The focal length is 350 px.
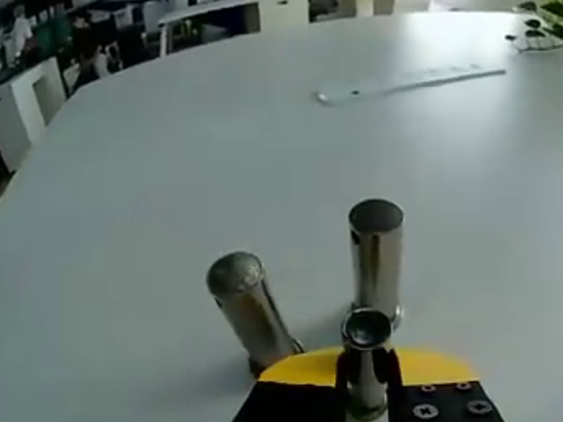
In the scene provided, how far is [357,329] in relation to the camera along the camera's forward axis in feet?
0.31

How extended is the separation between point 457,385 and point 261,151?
261 mm

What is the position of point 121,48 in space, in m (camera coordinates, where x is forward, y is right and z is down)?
(3.717, -2.126, -1.964)

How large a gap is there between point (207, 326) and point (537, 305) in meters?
0.17

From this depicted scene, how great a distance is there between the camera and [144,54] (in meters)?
3.81

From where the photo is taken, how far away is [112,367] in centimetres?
16.0

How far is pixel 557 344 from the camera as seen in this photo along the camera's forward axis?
0.386ft

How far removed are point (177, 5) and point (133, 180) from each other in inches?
200.91

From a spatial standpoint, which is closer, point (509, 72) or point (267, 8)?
point (509, 72)

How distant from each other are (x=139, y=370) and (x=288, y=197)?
0.501 ft

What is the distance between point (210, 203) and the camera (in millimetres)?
257

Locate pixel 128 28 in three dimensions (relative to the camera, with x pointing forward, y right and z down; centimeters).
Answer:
(372.6, -210.4, -224.9)

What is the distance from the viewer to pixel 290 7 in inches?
98.45

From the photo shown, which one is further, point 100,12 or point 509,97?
point 100,12

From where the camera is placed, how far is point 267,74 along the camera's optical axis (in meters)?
0.49

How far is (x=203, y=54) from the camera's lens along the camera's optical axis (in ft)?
2.36

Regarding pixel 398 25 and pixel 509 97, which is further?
pixel 398 25

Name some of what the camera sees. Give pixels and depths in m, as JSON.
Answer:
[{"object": "free pins", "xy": [249, 308], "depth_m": 0.114}]
